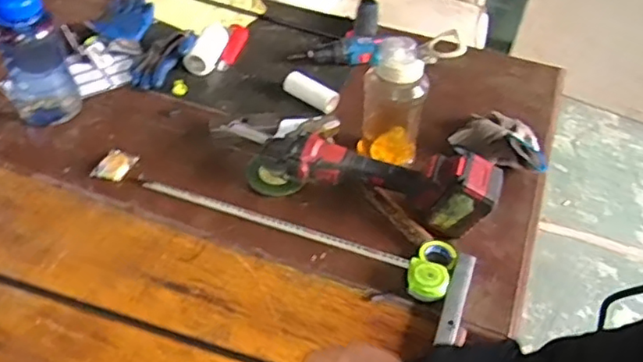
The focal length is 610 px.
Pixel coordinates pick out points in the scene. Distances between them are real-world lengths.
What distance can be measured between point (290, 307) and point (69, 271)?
32.7 cm

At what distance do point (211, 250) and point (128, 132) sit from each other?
0.310 m

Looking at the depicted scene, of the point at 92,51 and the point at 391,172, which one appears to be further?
the point at 92,51

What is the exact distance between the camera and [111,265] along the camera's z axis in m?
0.897

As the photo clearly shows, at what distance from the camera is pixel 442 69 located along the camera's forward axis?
4.120 ft

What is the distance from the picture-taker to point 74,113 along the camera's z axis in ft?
3.656

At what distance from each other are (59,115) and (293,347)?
0.626 metres

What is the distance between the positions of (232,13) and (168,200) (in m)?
0.572

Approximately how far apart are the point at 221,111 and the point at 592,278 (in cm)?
127.0

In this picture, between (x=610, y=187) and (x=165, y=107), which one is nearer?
(x=165, y=107)

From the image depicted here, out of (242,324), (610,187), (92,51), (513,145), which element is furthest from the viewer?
(610,187)

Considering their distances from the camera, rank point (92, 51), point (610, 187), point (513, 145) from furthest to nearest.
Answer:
point (610, 187)
point (92, 51)
point (513, 145)

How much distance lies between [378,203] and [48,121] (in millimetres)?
616

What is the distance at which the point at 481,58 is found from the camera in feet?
4.106

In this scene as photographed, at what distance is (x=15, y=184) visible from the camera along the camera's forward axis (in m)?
0.992

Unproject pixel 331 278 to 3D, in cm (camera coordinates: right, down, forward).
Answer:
(1.4, 14.1, 88.9)

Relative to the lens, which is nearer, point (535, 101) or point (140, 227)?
point (140, 227)

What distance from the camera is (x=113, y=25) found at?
1.308 metres

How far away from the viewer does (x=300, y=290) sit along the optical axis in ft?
2.883

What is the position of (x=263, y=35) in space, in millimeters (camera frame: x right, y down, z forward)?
(-129, -322, 1353)

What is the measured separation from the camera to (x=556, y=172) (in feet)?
6.907

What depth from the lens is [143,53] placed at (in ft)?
4.085

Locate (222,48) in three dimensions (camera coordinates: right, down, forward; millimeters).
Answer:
(-202, -270, 1248)
